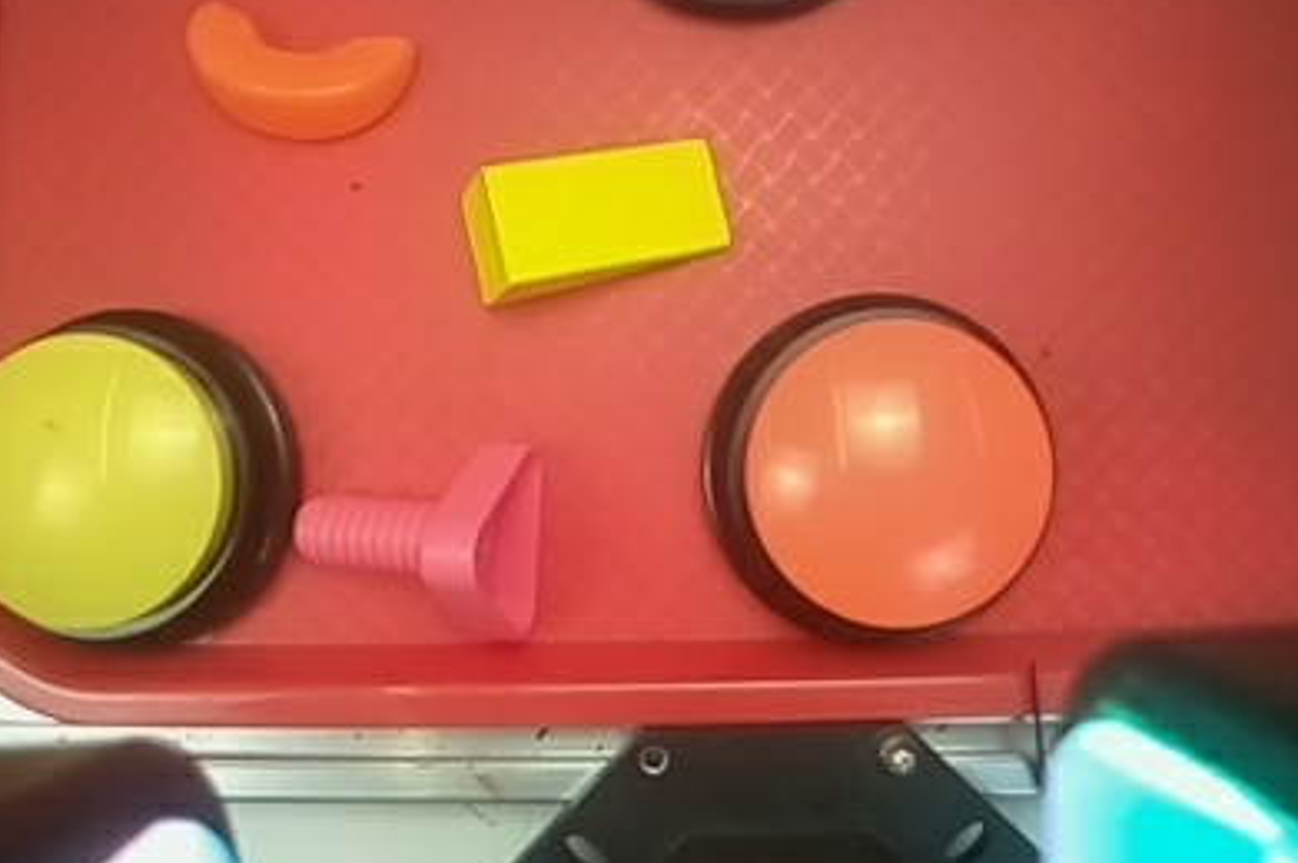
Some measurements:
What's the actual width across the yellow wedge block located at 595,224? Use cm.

approx. 3 centimetres

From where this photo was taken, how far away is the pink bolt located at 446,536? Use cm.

approx. 25 centimetres

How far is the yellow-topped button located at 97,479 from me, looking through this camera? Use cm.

approx. 26 centimetres

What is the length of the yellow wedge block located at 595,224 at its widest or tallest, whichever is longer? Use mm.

approx. 65 millimetres

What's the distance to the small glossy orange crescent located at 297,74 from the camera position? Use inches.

approx. 11 inches

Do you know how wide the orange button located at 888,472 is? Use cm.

approx. 8 centimetres

